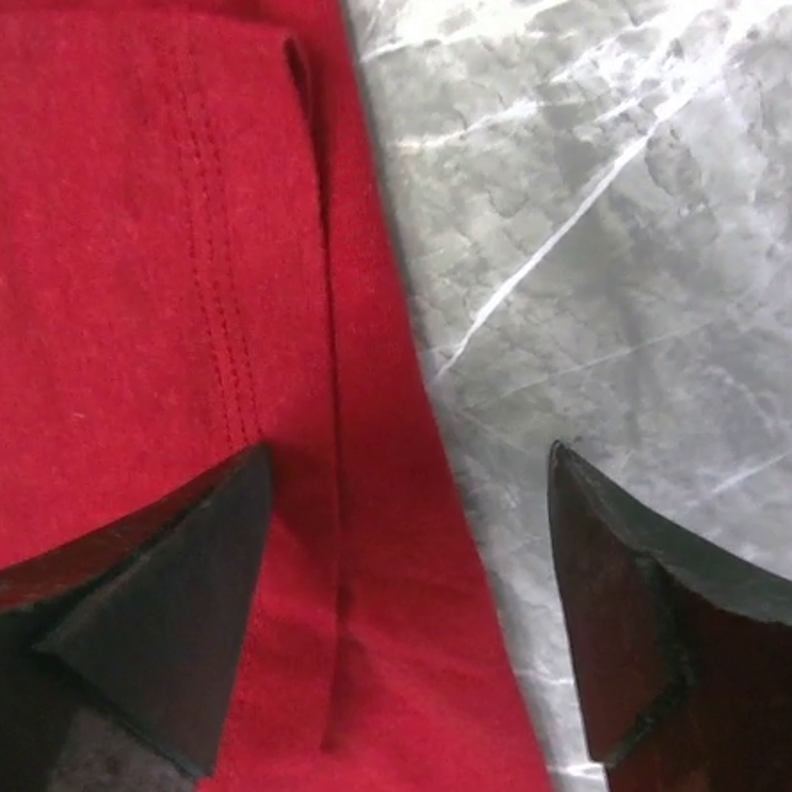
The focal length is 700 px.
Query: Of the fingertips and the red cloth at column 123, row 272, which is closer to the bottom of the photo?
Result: The fingertips are nearer the bottom of the photo than the red cloth at column 123, row 272.
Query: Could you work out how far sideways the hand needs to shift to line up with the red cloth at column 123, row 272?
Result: About 5.4 centimeters left, I think.
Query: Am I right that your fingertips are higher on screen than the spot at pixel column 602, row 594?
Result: Yes.
